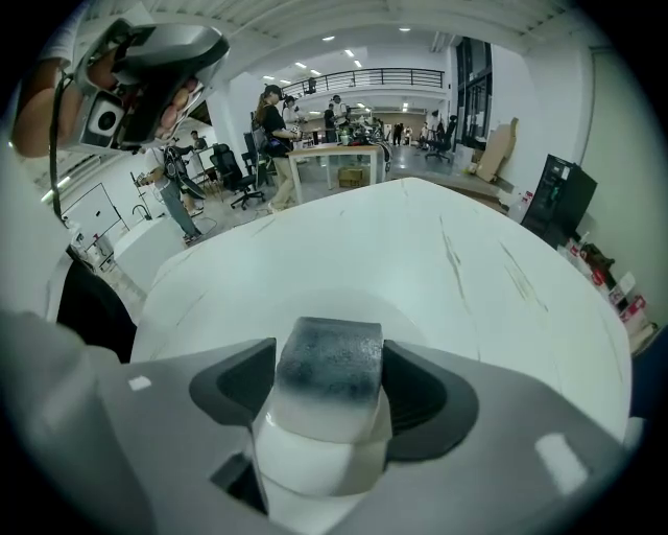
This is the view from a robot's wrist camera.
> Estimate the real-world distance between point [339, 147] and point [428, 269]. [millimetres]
1620 millimetres
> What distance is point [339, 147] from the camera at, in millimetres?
1343 millimetres
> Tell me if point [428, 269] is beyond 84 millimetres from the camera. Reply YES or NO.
YES
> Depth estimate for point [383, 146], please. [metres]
1.330 metres
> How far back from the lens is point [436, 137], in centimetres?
282.7 centimetres
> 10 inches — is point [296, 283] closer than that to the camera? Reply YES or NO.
YES
